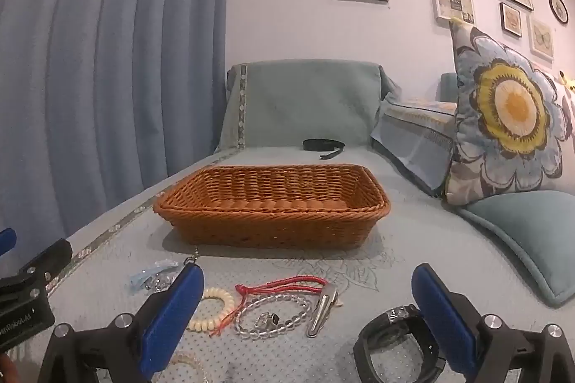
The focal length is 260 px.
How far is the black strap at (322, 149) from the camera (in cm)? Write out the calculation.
True size ≈ 16.9 cm
Edges: (303, 149), (343, 149)
Size in the image = 343 - 303 = 40 px
Distance from the camera = focal length * true size / size in the image = 260 * 16.9 / 40 = 109.8 cm
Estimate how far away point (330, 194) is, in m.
0.43
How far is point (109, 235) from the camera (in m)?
0.33
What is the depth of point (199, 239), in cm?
30.3
